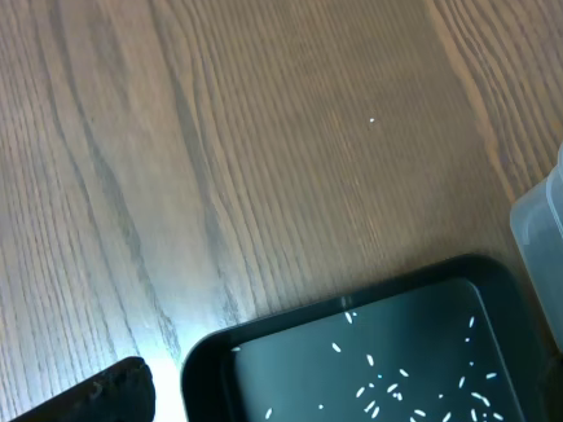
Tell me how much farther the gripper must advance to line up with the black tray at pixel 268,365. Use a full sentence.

Only counting the approach direction, the black tray at pixel 268,365 is forward of the fingertip plane by 12.4 centimeters.

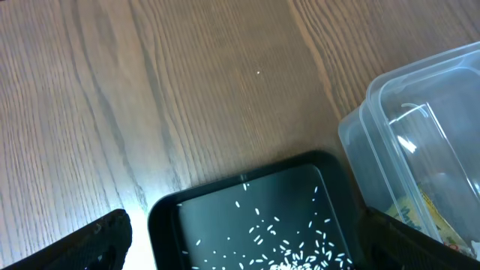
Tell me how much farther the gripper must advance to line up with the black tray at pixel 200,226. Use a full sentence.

Only counting the approach direction, the black tray at pixel 200,226 is forward of the fingertip plane by 11.7 centimeters.

